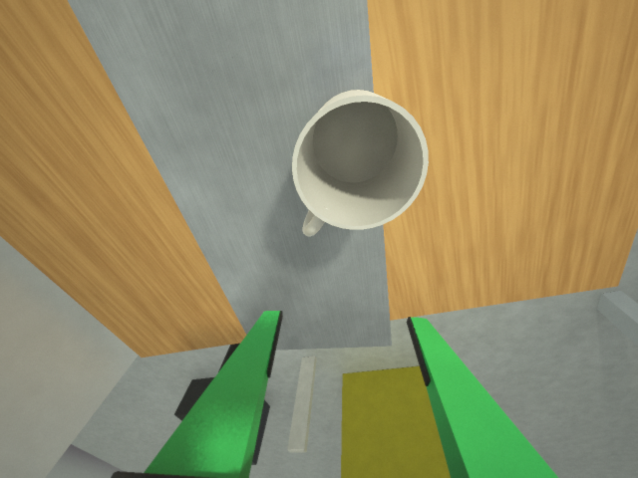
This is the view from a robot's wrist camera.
The camera depth at the mug near <359, 162> is 9 inches.
The camera depth at the spot at pixel <408, 19> is 7 inches.
The camera depth at the spot at pixel <424, 30> is 7 inches.
